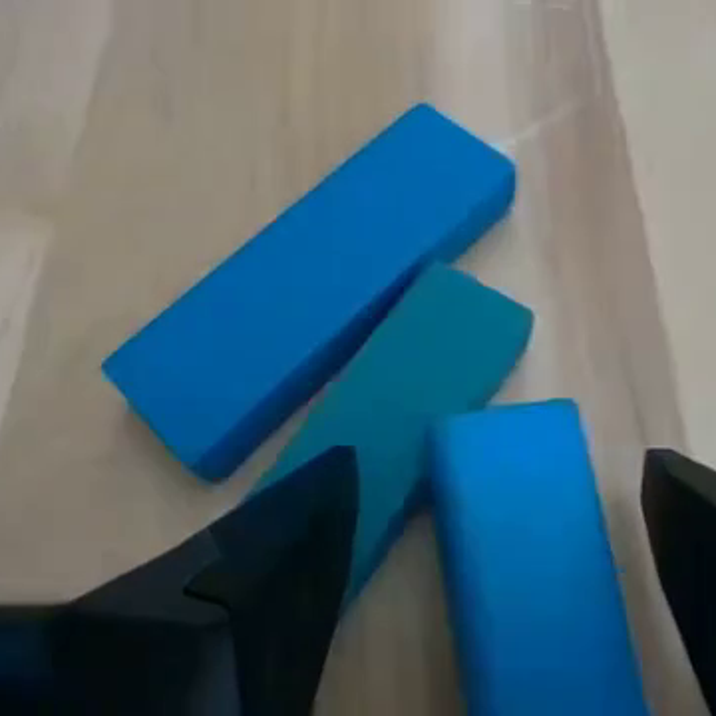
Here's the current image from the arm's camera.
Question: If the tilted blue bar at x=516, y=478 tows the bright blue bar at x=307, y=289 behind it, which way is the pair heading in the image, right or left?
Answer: right

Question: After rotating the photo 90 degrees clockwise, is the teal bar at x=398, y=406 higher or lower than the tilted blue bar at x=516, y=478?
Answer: higher

